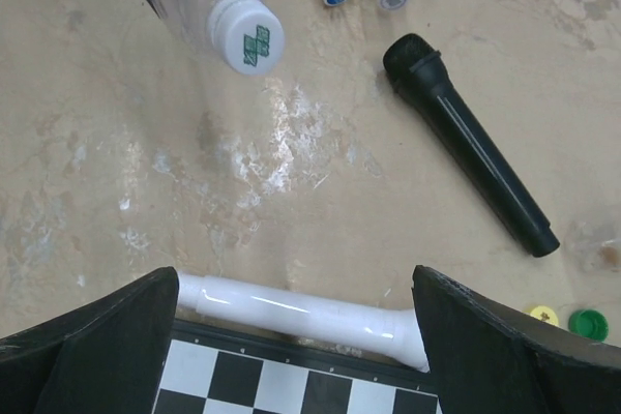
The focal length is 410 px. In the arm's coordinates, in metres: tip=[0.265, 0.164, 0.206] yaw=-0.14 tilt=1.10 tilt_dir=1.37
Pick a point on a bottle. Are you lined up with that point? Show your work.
Bottle: at (212, 9)
Going straight down, the gripper lands at: (269, 299)
Gap right in the picture ≈ -0.036 m
Gap up in the picture ≈ 0.122 m
Picture right, in the arm's axes = (cos(yaw), sin(yaw)) = (cos(-0.14), sin(-0.14)) = (0.990, -0.140)
Picture up, in the arm's axes = (-sin(yaw), cos(yaw)) = (0.140, 0.990)
Move = gap right · picture right + gap up · picture up = -0.036 · (0.990, -0.140) + 0.122 · (0.140, 0.990) = (-0.019, 0.126) m
Target = tip + move = (0.265, 0.164) + (-0.019, 0.126) = (0.246, 0.290) m
Distance to move = √((-0.019)² + 0.126²) = 0.127 m
Lined up (within 0.02 m)? 0.127 ≥ 0.02, so no
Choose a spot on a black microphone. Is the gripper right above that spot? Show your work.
Black microphone: at (415, 68)
Going straight down, the gripper lands at: (269, 299)
Gap right in the picture ≈ 0.122 m
Gap up in the picture ≈ 0.197 m
Picture right, in the arm's axes = (cos(yaw), sin(yaw)) = (cos(-0.14), sin(-0.14)) = (0.990, -0.140)
Picture up, in the arm's axes = (-sin(yaw), cos(yaw)) = (0.140, 0.990)
Move = gap right · picture right + gap up · picture up = 0.122 · (0.990, -0.140) + 0.197 · (0.140, 0.990) = (0.148, 0.178) m
Target = tip + move = (0.265, 0.164) + (0.148, 0.178) = (0.413, 0.342) m
Distance to move = √(0.148² + 0.178²) = 0.231 m
Lined up (within 0.02 m)? 0.231 ≥ 0.02, so no
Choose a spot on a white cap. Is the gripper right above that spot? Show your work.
White cap: at (244, 30)
Going straight down, the gripper lands at: (269, 299)
Gap right in the picture ≈ -0.021 m
Gap up in the picture ≈ 0.105 m
Picture right, in the arm's axes = (cos(yaw), sin(yaw)) = (cos(-0.14), sin(-0.14)) = (0.990, -0.140)
Picture up, in the arm's axes = (-sin(yaw), cos(yaw)) = (0.140, 0.990)
Move = gap right · picture right + gap up · picture up = -0.021 · (0.990, -0.140) + 0.105 · (0.140, 0.990) = (-0.006, 0.107) m
Target = tip + move = (0.265, 0.164) + (-0.006, 0.107) = (0.259, 0.271) m
Distance to move = √((-0.006)² + 0.107²) = 0.107 m
Lined up (within 0.02 m)? 0.107 ≥ 0.02, so no
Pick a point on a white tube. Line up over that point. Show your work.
White tube: at (389, 332)
Going straight down, the gripper lands at: (269, 299)
Gap right in the picture ≈ 0.091 m
Gap up in the picture ≈ -0.024 m
Picture right, in the arm's axes = (cos(yaw), sin(yaw)) = (cos(-0.14), sin(-0.14)) = (0.990, -0.140)
Picture up, in the arm's axes = (-sin(yaw), cos(yaw)) = (0.140, 0.990)
Move = gap right · picture right + gap up · picture up = 0.091 · (0.990, -0.140) + (-0.024) · (0.140, 0.990) = (0.087, -0.037) m
Target = tip + move = (0.265, 0.164) + (0.087, -0.037) = (0.352, 0.127) m
Distance to move = √(0.087² + (-0.037)²) = 0.095 m
Lined up to begin with (within 0.02 m)? 0.095 ≥ 0.02, so no
